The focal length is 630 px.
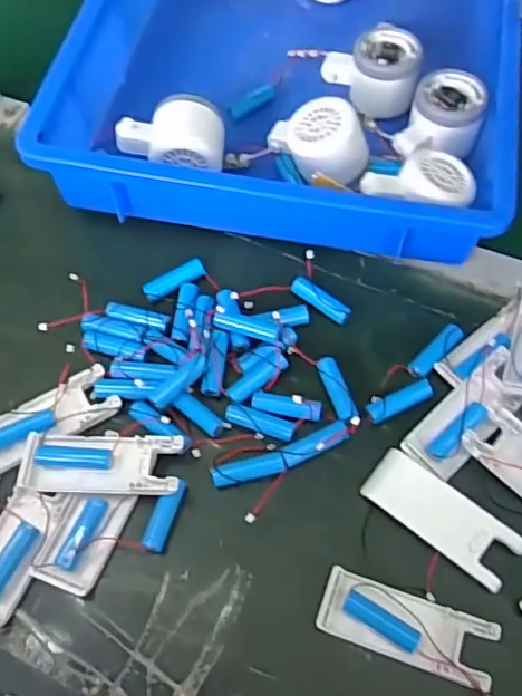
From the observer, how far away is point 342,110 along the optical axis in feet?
1.622

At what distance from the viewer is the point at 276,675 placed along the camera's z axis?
36.9 centimetres

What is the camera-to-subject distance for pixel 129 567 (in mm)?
405

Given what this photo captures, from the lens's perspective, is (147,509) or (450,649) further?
(147,509)

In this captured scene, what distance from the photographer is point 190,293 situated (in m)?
0.495

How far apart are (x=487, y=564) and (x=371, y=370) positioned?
15.7 cm

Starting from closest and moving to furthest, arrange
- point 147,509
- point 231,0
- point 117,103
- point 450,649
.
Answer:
point 450,649, point 147,509, point 117,103, point 231,0

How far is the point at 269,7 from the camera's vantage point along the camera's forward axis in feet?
2.174

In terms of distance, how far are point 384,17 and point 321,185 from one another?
0.298 metres

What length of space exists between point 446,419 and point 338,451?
0.079m

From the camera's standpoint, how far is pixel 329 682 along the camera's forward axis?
365 millimetres

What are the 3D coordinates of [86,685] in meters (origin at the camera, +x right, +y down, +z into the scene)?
(-0.107, 0.206, 0.373)

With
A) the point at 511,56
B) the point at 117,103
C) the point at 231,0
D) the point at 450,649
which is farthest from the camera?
the point at 231,0

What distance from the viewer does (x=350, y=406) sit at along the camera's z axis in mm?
440

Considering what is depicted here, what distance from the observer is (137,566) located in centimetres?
40.6

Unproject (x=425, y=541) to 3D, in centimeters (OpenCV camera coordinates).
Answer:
(10.8, 12.7, 39.8)

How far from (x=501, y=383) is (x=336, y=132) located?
0.743ft

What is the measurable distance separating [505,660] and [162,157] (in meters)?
0.433

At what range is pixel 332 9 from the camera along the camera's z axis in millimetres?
663

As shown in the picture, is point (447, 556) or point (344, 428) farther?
point (344, 428)

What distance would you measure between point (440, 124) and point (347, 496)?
1.027ft

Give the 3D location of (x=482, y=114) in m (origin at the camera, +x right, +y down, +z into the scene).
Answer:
(0.183, -0.192, 0.524)
